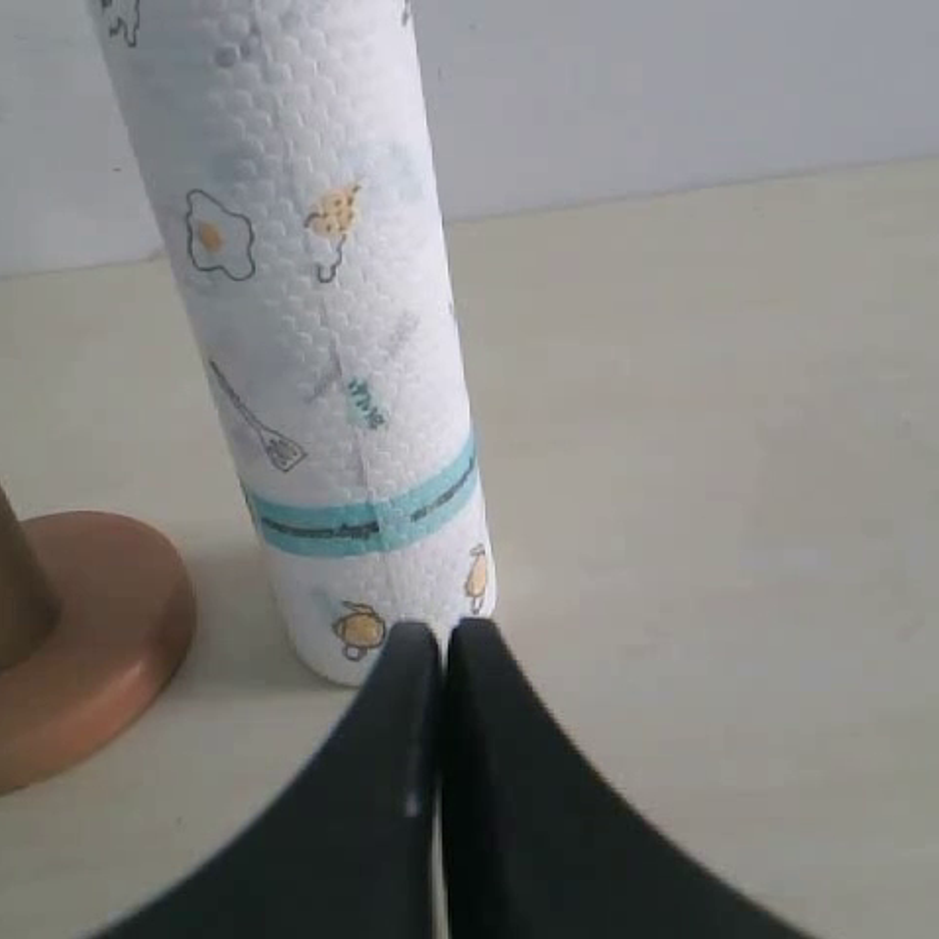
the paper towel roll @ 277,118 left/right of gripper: Left.
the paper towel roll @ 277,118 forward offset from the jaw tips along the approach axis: 0.146 m.
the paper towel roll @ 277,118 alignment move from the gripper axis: Left 0.040 m, up 0.060 m.
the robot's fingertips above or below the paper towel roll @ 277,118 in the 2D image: Below.
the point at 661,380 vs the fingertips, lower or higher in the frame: Higher.
